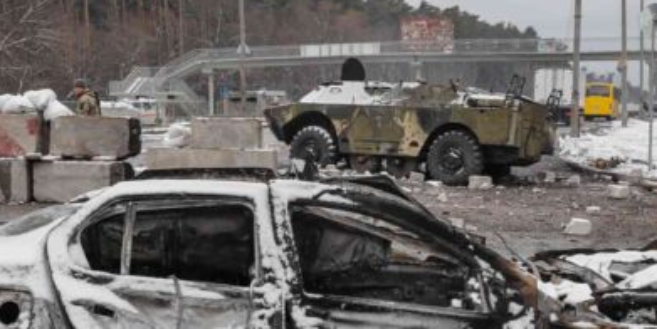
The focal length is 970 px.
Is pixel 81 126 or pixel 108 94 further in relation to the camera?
pixel 108 94

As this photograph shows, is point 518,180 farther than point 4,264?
Yes

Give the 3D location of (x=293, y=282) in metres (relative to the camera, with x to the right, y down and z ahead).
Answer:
(-0.14, 0.47, 3.85)

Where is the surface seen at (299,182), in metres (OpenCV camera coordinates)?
(-0.13, 0.08, 4.20)

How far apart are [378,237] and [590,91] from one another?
4292 cm

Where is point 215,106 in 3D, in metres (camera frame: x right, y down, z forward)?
(-6.54, -3.36, 55.77)

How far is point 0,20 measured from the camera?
3922cm

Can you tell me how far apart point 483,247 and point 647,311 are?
1.05 metres

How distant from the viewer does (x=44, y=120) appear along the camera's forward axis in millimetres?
13101

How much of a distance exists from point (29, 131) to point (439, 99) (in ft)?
23.5

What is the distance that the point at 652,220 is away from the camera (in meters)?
12.4

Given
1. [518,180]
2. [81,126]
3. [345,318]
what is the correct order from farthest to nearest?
[518,180]
[81,126]
[345,318]

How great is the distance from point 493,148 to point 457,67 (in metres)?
56.8

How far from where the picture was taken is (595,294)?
4.36 meters

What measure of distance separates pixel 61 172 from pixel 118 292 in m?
9.58

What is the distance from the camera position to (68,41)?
48963 millimetres

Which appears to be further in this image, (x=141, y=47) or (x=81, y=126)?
(x=141, y=47)

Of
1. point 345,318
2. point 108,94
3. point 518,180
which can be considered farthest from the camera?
point 108,94

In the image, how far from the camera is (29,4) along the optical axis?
41.1 meters

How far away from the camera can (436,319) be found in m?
3.81

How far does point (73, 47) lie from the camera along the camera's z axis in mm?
51194

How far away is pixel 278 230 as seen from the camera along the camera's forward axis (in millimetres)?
3960

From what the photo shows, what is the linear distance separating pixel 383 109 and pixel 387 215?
43.3 feet
